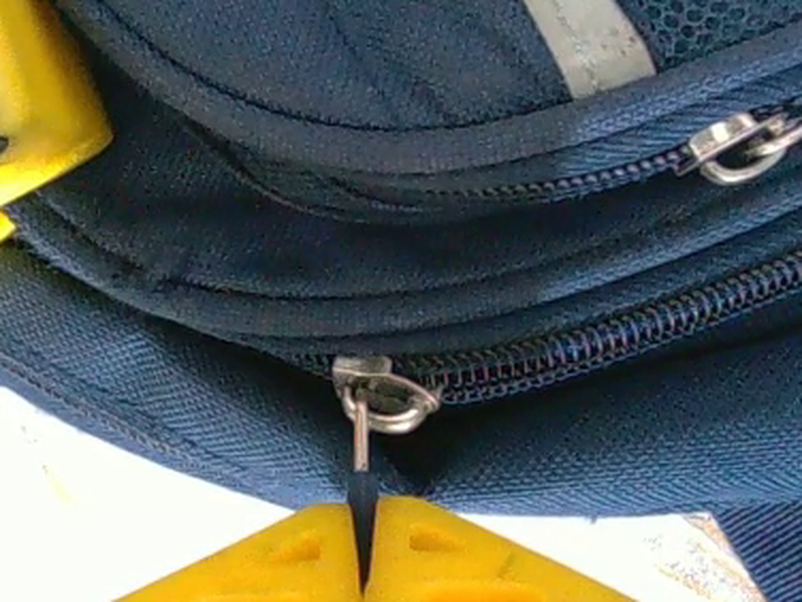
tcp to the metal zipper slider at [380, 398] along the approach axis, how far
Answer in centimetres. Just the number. 2.8
